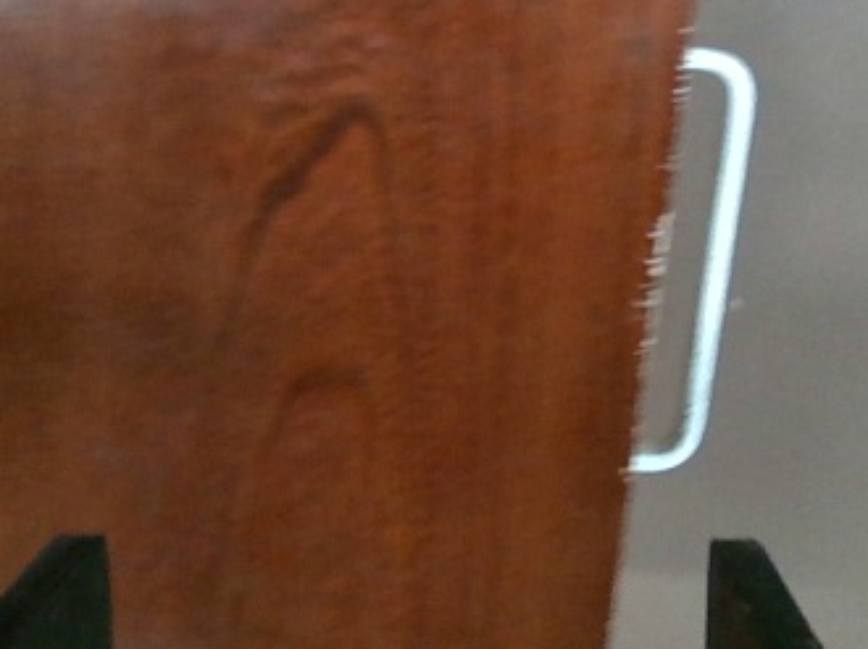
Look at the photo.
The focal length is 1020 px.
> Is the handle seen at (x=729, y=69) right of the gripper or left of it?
Right, that's it.
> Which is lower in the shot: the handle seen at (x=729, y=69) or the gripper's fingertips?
The gripper's fingertips are lower in the shot.
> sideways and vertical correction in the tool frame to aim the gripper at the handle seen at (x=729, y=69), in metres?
It's 0.142 metres right and 0.100 metres up.
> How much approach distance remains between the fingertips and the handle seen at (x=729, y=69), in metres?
0.366 metres from the fingertips.
